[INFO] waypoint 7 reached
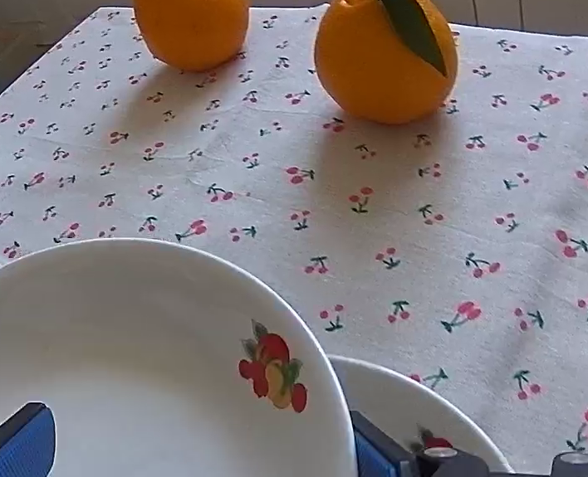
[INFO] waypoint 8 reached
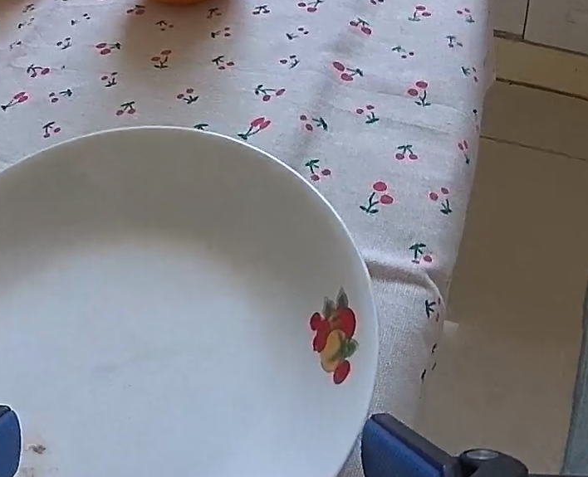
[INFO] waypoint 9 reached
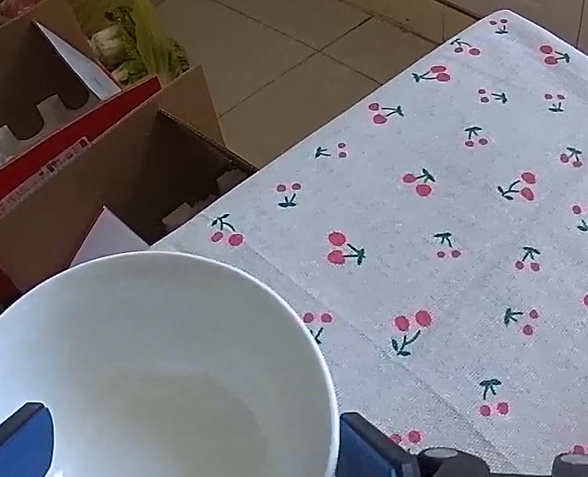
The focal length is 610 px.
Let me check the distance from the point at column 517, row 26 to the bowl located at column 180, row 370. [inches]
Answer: That's roughly 9.8 inches.
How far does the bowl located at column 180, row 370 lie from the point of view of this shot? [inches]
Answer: Estimated at 6.5 inches.
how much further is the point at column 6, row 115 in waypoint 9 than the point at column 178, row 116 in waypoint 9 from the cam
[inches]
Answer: Looks like 9.0 inches.
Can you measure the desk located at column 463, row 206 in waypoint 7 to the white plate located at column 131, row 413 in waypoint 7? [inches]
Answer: Estimated: 7.6 inches.
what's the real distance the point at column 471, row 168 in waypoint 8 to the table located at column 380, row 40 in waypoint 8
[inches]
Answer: The distance is about 3.8 inches.
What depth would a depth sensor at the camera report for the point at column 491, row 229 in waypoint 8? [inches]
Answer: Roughly 36.5 inches from the viewpoint.
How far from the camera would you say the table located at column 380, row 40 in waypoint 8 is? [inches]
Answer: It's 13.5 inches away.
